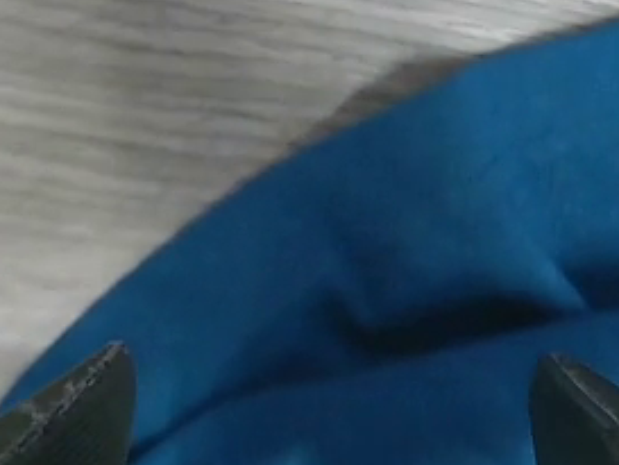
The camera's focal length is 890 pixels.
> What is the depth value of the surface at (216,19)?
Approximately 16.5 cm
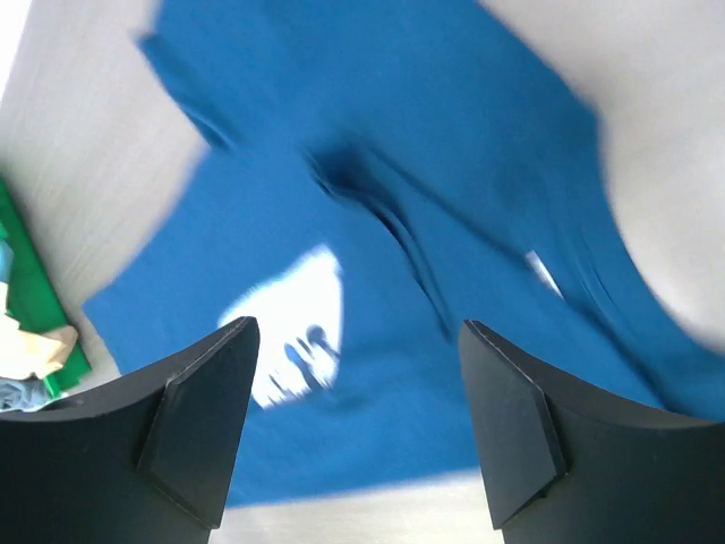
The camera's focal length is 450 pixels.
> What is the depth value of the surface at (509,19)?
Approximately 21.8 cm
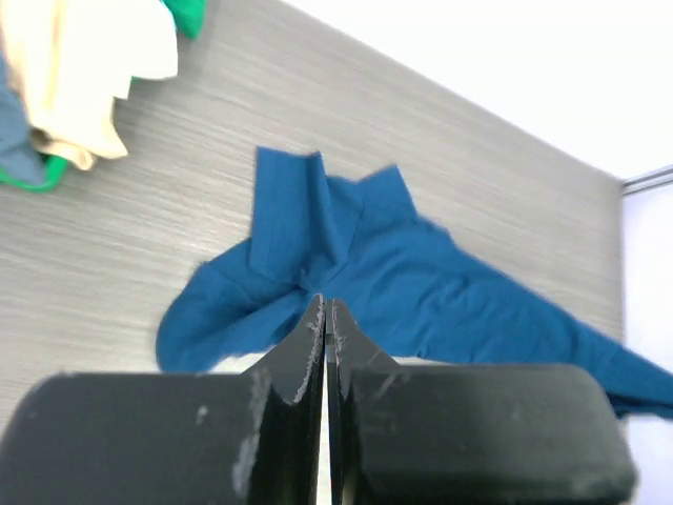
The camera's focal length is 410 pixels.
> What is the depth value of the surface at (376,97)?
Approximately 60.6 cm
